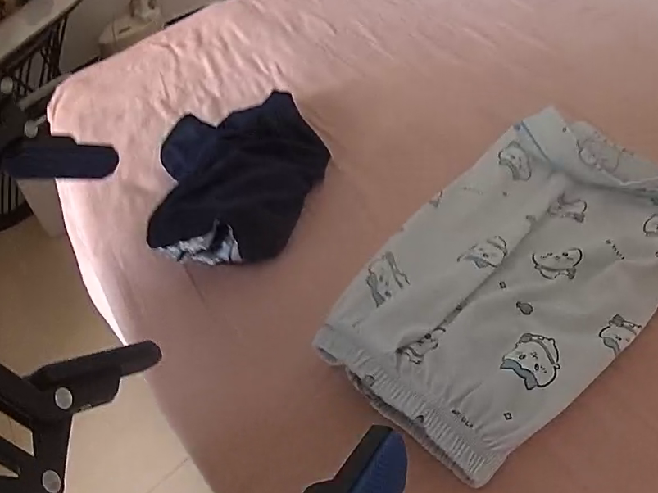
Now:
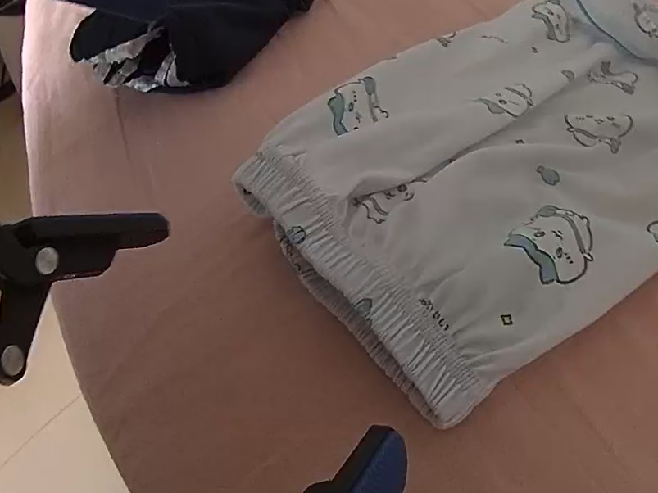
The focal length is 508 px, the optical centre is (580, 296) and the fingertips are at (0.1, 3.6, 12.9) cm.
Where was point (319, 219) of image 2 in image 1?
[381, 368]
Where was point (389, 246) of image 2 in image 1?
[428, 380]
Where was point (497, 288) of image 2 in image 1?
[499, 397]
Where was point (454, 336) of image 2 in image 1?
[476, 431]
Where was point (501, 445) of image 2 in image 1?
out of view
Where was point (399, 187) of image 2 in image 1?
[426, 336]
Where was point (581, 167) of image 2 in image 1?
[547, 298]
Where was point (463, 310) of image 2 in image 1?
[480, 414]
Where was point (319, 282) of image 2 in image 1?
[385, 406]
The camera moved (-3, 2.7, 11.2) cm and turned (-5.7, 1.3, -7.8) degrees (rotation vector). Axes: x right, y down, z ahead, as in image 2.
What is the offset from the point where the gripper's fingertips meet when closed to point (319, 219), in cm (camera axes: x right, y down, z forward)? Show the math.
Match in image 1: (381, 368)
Lens distortion: too large to triangulate
Depth by eye ≈ 18.0 cm
Right of the camera ≈ -10.3 cm
Down from the camera ≈ -3.1 cm
Offset = (right, down, depth) − fingertips = (-10.3, -3.1, 18.0) − (0.1, 3.6, 12.9) = (-10.4, -6.7, 5.1) cm
If I closed now, would that point be between the fingertips? no
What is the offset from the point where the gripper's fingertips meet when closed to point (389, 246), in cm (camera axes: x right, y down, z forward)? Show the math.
Match in image 1: (428, 380)
Lens distortion: too large to triangulate
Depth by eye ≈ 19.1 cm
Right of the camera ≈ -7.6 cm
Down from the camera ≈ -2.0 cm
Offset = (right, down, depth) − fingertips = (-7.6, -2.0, 19.1) − (0.1, 3.6, 12.9) = (-7.7, -5.6, 6.2) cm
If I closed now, would that point be between the fingertips? no
